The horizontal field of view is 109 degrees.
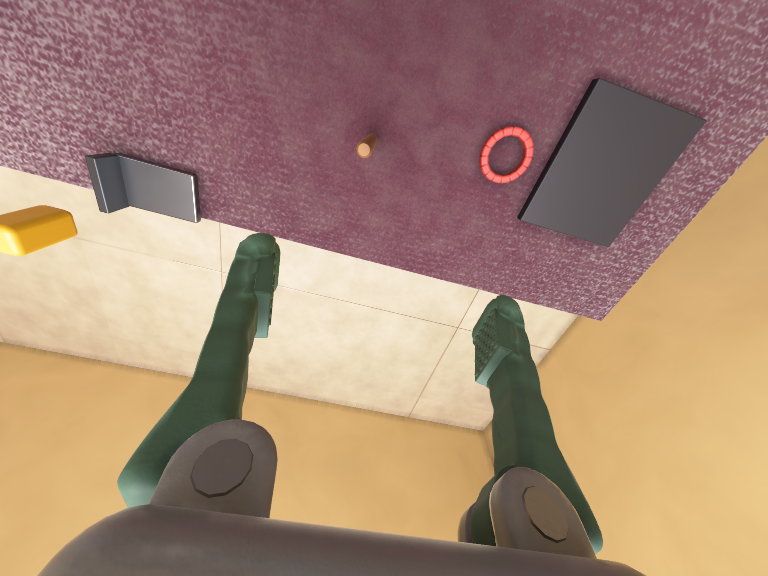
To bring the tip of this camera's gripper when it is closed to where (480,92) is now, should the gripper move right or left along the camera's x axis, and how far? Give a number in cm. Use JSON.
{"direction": "right", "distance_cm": 11.4}

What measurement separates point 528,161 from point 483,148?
0.203 ft

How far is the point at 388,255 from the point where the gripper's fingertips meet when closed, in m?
0.306

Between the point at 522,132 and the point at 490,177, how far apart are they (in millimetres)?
59

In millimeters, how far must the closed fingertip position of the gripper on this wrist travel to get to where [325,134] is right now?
300

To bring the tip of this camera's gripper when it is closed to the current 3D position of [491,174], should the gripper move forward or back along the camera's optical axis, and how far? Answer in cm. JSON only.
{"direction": "forward", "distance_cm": 22.4}

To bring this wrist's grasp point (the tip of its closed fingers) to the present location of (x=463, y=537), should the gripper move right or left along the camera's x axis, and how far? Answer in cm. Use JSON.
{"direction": "right", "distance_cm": 1.9}

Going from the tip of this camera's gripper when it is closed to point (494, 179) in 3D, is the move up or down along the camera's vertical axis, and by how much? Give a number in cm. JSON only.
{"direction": "up", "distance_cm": 14.6}

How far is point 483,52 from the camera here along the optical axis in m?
0.305

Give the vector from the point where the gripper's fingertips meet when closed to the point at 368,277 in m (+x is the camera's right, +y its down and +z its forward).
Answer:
(-0.074, -0.051, 1.150)

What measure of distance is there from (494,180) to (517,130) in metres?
0.060

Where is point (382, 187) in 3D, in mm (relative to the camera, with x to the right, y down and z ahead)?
(-2, -141, 382)

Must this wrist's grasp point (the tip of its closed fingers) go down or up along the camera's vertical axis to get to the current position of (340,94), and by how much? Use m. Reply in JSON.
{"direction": "up", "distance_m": 0.233}

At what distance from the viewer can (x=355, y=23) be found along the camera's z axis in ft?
0.963

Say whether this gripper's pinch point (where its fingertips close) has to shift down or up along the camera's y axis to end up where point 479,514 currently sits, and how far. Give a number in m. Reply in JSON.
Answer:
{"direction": "down", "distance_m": 0.052}

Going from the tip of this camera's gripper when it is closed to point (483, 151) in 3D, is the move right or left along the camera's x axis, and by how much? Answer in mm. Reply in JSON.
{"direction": "right", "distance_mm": 126}

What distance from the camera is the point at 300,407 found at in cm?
170.1

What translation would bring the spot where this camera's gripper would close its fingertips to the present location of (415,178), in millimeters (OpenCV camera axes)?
(43, -152, 239)

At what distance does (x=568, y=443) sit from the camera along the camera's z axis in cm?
126.8

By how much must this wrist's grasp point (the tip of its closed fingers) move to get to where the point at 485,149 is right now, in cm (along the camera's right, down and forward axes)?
(12.8, -17.6, 20.9)
